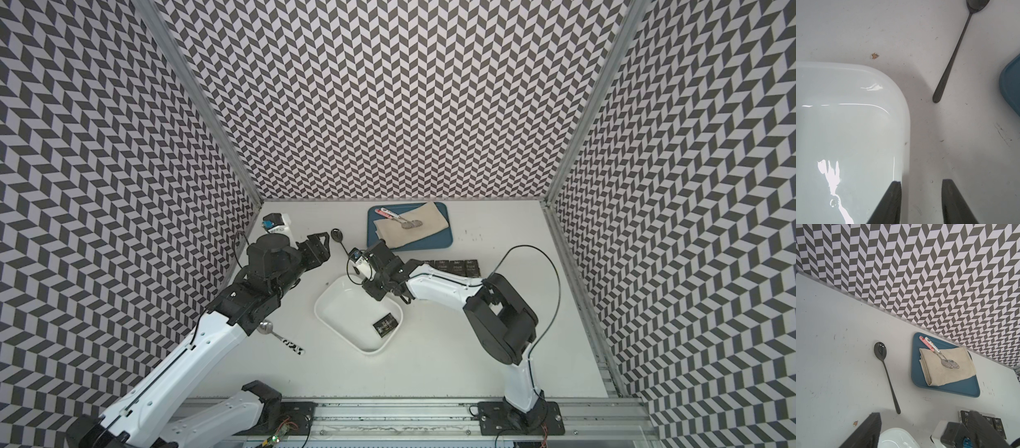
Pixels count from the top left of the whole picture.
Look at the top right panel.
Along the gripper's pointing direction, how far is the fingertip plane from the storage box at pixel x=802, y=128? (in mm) 64 millimetres
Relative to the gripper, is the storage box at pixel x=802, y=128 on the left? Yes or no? yes
